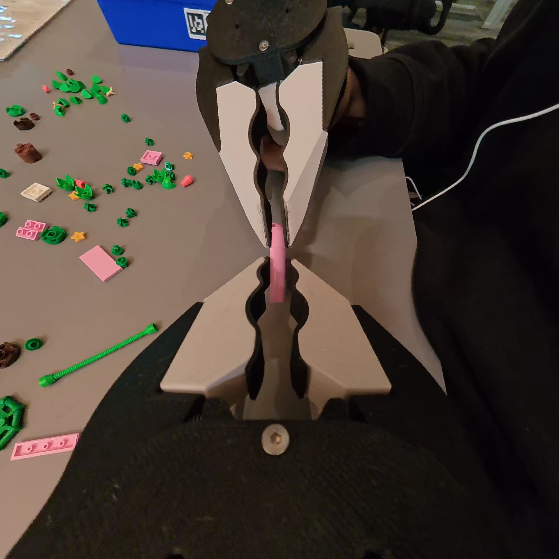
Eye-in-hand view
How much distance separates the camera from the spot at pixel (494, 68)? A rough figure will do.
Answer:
about 20 cm
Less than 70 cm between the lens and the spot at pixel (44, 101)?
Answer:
yes
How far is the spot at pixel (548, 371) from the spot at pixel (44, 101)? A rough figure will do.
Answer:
about 52 cm
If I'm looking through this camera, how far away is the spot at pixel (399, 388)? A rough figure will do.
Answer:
about 6 cm
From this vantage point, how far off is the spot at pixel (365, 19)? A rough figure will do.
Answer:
about 137 cm
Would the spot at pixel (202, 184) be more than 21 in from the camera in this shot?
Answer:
no
